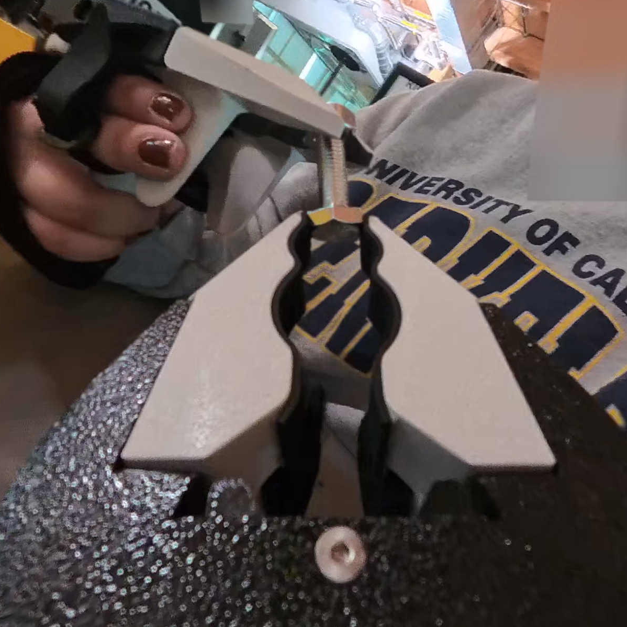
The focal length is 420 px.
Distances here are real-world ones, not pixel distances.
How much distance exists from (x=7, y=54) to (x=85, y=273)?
0.446 ft

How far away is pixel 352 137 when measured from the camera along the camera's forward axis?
13.8 centimetres

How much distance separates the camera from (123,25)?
13.0cm

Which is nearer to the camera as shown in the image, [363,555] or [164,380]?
[363,555]

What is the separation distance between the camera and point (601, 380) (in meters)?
0.231

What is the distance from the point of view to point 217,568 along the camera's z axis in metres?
0.053

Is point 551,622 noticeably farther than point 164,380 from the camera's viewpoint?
No

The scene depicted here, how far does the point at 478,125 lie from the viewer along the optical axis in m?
0.333

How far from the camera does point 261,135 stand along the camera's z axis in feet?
0.558

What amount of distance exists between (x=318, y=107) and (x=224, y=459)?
0.325 feet

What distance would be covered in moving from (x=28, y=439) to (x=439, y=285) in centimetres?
15.9

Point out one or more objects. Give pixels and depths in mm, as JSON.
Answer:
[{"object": "silver bolt", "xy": [333, 172], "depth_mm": 128}, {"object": "hex nut", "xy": [336, 213], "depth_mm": 123}]

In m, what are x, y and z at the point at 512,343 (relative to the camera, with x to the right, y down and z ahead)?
(0.040, 0.005, 0.084)

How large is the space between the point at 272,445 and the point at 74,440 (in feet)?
0.101

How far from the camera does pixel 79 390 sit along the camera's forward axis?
0.655 ft

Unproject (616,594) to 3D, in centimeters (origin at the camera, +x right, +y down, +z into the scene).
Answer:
(3.4, 3.1, 4.9)

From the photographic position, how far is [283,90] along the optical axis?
0.395 feet
